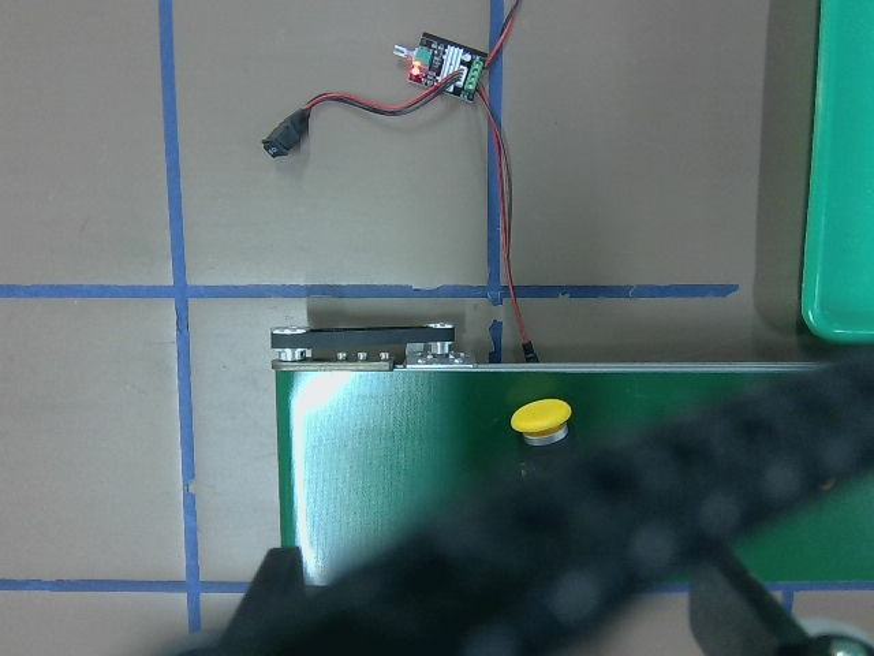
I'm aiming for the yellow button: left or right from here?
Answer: right
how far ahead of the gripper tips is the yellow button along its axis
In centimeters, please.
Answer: approx. 25.2cm
